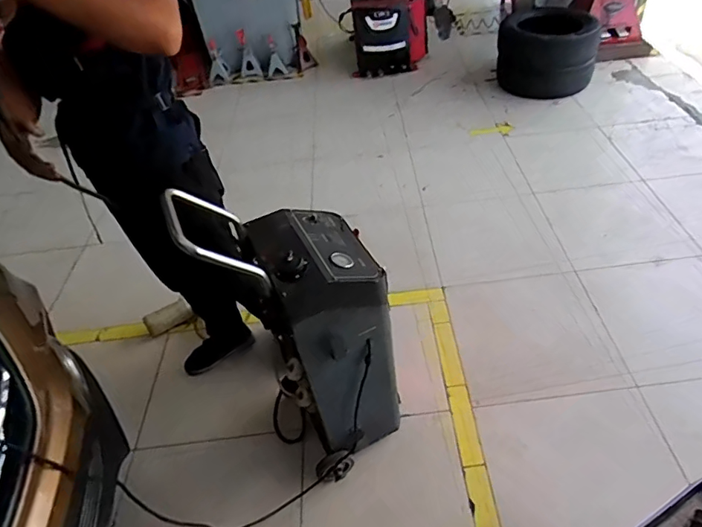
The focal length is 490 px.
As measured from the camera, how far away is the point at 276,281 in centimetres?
109.3

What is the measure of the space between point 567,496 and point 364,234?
1.41 m

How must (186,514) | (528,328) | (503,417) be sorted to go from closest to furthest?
1. (186,514)
2. (503,417)
3. (528,328)

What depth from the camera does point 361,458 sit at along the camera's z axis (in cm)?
152.5

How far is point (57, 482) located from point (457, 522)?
1.01 meters

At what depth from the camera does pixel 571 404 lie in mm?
1707

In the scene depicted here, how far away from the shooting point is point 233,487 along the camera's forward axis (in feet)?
5.07

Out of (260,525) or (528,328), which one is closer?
(260,525)

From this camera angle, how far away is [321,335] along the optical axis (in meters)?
1.14

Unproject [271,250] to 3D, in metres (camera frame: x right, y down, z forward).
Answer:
(-0.202, -0.033, 1.272)

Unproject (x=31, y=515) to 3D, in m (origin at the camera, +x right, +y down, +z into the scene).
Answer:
(-0.549, 0.436, 0.890)

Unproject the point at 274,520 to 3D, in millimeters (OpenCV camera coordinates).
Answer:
(-228, 773, 1491)

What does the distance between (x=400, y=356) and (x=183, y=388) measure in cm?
82.9

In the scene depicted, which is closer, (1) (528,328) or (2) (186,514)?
(2) (186,514)

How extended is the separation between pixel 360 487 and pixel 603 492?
802mm

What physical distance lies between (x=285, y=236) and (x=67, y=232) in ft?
5.08

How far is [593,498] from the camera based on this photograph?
1531mm

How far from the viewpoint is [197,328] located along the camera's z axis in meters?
2.07

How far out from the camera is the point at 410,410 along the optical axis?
65.29 inches

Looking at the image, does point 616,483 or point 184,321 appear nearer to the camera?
point 616,483

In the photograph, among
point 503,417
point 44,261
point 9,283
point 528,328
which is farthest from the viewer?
point 44,261

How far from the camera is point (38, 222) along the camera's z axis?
8.144 ft

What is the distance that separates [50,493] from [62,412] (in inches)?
7.06
